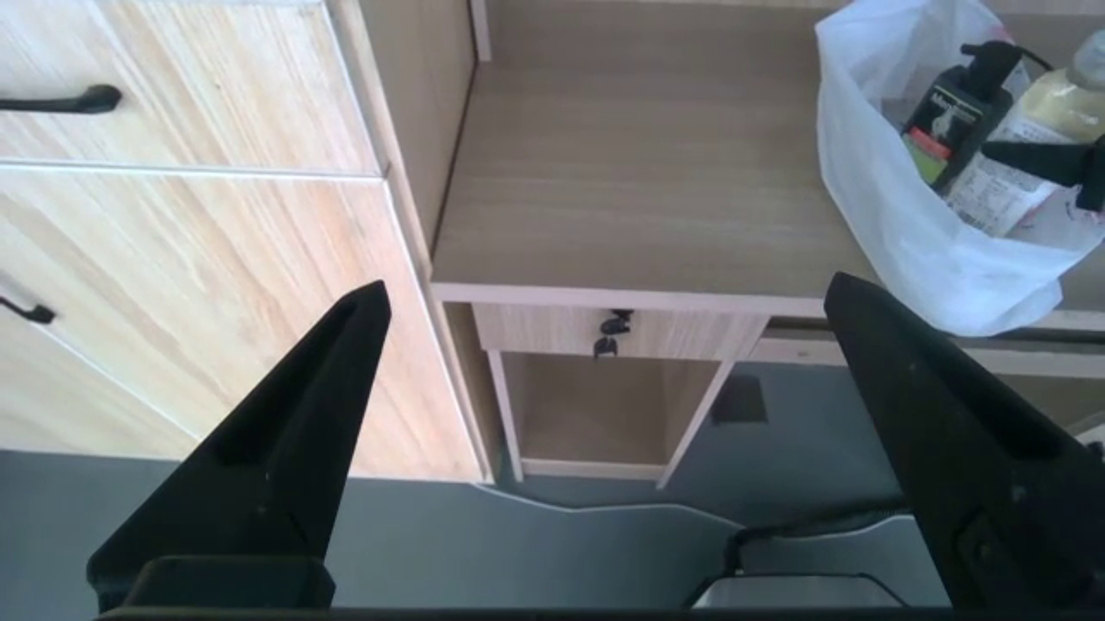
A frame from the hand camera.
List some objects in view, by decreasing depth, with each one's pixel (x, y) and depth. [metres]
wooden cabinet: [52, 399]; 0.855 m
white plastic bag: [879, 59]; 0.606 m
wooden cabinet: [183, 290]; 0.563 m
wooden cabinet: [639, 209]; 0.557 m
clear plastic bottle: [1064, 106]; 0.417 m
wooden cabinet: [227, 85]; 0.363 m

